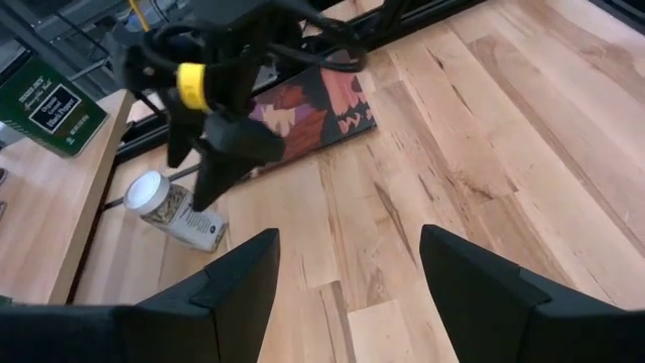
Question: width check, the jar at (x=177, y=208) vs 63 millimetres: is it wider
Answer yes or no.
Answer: No.

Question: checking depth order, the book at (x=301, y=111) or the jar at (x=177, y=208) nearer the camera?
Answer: Pretty sure it's the jar.

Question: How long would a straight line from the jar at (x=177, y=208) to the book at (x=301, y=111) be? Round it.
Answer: It comes to 20 centimetres.

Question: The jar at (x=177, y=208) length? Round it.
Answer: close to 11 centimetres

